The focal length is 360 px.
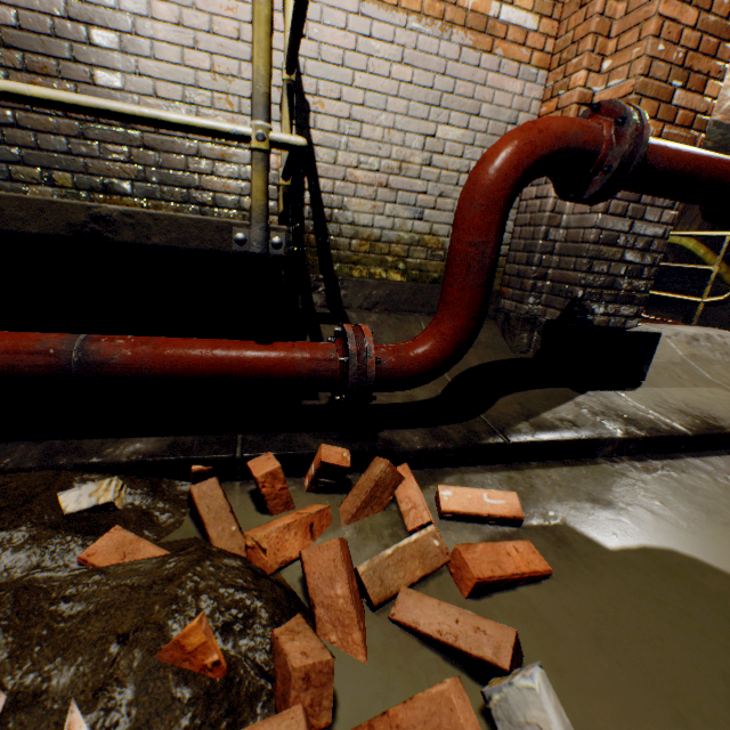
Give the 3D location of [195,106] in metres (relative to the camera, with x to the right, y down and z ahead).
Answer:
(-1.02, -1.56, 2.20)

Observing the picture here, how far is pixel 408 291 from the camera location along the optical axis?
2.84 meters

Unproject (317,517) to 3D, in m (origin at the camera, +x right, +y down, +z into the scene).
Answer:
(-0.16, 0.53, 1.26)

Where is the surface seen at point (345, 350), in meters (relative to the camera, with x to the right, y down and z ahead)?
(-0.08, -0.06, 1.51)

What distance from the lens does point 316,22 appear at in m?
2.21

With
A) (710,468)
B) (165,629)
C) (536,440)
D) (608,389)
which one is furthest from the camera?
(608,389)

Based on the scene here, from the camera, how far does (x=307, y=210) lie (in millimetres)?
2557

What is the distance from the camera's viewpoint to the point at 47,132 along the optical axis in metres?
2.07

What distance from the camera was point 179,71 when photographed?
2.13m

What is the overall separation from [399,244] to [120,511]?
7.83 feet

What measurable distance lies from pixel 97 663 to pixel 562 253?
3077mm

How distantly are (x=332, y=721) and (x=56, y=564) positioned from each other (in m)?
0.85

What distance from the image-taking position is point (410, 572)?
1.09 m

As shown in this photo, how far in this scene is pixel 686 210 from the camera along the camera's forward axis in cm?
1516

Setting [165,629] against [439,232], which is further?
[439,232]

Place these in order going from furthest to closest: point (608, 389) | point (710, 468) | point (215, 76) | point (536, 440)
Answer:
point (608, 389) > point (215, 76) > point (710, 468) > point (536, 440)

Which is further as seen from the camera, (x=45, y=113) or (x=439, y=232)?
(x=439, y=232)

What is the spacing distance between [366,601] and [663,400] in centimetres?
263

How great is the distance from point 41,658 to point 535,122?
2152 mm

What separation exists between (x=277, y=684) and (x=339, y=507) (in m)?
0.64

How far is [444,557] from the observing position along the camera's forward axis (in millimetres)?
1163

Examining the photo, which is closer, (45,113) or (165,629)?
(165,629)

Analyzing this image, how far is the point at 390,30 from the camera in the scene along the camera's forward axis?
231 centimetres
